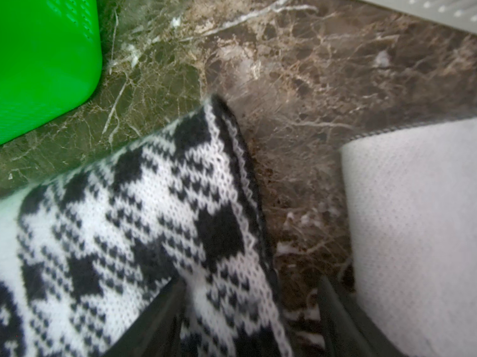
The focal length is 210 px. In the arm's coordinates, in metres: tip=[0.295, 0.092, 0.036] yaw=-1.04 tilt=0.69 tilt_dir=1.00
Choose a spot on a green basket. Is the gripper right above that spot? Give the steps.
Green basket: pixel (27, 46)
Where the gripper would land: (250, 290)
Offset right in the image: about -0.126 m
Offset up in the image: about 0.119 m
Image right, in the arm's axes = (cos(yaw), sin(yaw)) = (cos(-1.04), sin(-1.04)) = (0.506, -0.862)
Image up, in the arm's axes = (-sin(yaw), cos(yaw)) = (0.862, 0.506)
Move = offset right * image right + offset up * image up = -0.126 * (0.506, -0.862) + 0.119 * (0.862, 0.506) = (0.039, 0.169) m
Target = tip + move = (0.295, 0.092) + (0.039, 0.169) = (0.334, 0.261) m
Length of the move = sqrt(0.039^2 + 0.169^2) = 0.173 m
Lined up (within 0.02 m)? 0.173 >= 0.02, so no
